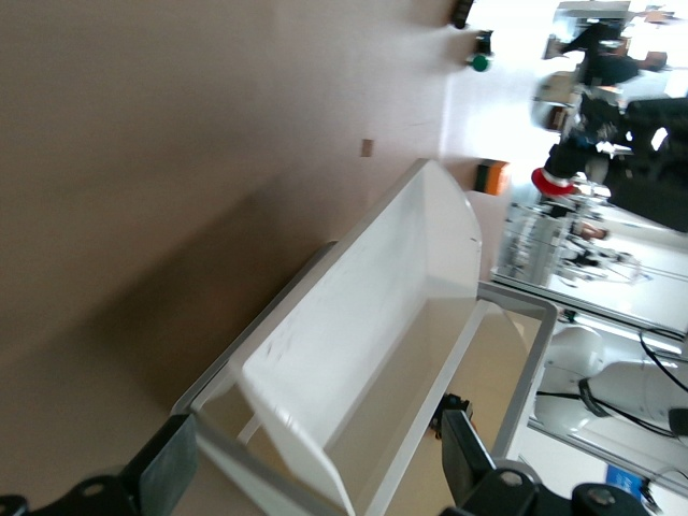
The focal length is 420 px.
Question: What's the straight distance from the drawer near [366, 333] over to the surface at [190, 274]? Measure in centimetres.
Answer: Approx. 16.9 cm

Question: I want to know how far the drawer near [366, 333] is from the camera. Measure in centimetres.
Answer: Approx. 38.4 cm

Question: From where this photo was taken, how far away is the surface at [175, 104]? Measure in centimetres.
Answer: Approx. 31.8 cm

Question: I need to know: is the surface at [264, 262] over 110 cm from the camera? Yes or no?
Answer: No

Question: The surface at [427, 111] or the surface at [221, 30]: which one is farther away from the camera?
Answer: The surface at [427, 111]

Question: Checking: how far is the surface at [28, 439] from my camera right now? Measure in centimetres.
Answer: Approx. 29.6 cm

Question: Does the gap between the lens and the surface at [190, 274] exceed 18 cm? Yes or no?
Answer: Yes

